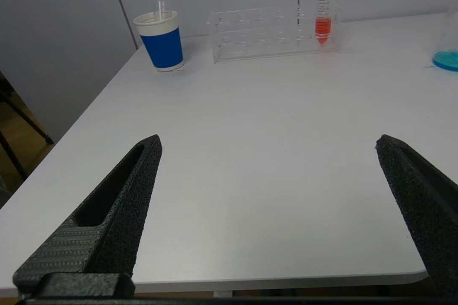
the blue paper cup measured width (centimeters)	6.5
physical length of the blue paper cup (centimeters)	9.2
